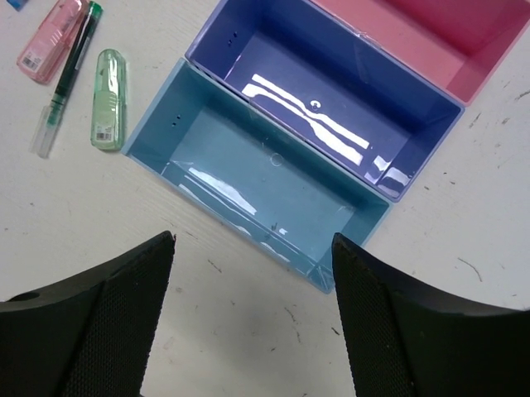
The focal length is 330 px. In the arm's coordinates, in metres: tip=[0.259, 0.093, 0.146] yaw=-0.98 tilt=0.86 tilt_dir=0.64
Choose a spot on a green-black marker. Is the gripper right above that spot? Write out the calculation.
Green-black marker: pixel (52, 113)
Where the gripper would land: (267, 217)
Error right in the image ≈ -0.188 m
Error up in the image ≈ 0.090 m
Image right, in the arm's axes = (cos(yaw), sin(yaw)) = (cos(-0.98), sin(-0.98)) = (0.557, -0.830)
Image up, in the arm's axes = (-sin(yaw), cos(yaw)) = (0.830, 0.557)
Move = error right * image right + error up * image up = -0.188 * (0.557, -0.830) + 0.090 * (0.830, 0.557) = (-0.030, 0.206) m
Target = tip + move = (0.259, 0.093) + (-0.030, 0.206) = (0.229, 0.299) m
Length of the move = sqrt((-0.030)^2 + 0.206^2) = 0.208 m
Lined up (within 0.02 m)? 0.208 >= 0.02, so no
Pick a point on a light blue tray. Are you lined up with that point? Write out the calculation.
Light blue tray: pixel (269, 185)
Where the gripper would land: (267, 217)
Error right in the image ≈ 0.002 m
Error up in the image ≈ 0.028 m
Image right, in the arm's axes = (cos(yaw), sin(yaw)) = (cos(-0.98), sin(-0.98)) = (0.557, -0.830)
Image up, in the arm's axes = (-sin(yaw), cos(yaw)) = (0.830, 0.557)
Move = error right * image right + error up * image up = 0.002 * (0.557, -0.830) + 0.028 * (0.830, 0.557) = (0.024, 0.014) m
Target = tip + move = (0.259, 0.093) + (0.024, 0.014) = (0.283, 0.107) m
Length of the move = sqrt(0.024^2 + 0.014^2) = 0.028 m
Lined up (within 0.02 m)? 0.028 >= 0.02, so no
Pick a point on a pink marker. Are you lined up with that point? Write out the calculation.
Pink marker: pixel (39, 61)
Where the gripper would land: (267, 217)
Error right in the image ≈ -0.196 m
Error up in the image ≈ 0.134 m
Image right, in the arm's axes = (cos(yaw), sin(yaw)) = (cos(-0.98), sin(-0.98)) = (0.557, -0.830)
Image up, in the arm's axes = (-sin(yaw), cos(yaw)) = (0.830, 0.557)
Move = error right * image right + error up * image up = -0.196 * (0.557, -0.830) + 0.134 * (0.830, 0.557) = (0.002, 0.237) m
Target = tip + move = (0.259, 0.093) + (0.002, 0.237) = (0.261, 0.330) m
Length of the move = sqrt(0.002^2 + 0.237^2) = 0.237 m
Lined up (within 0.02 m)? 0.237 >= 0.02, so no
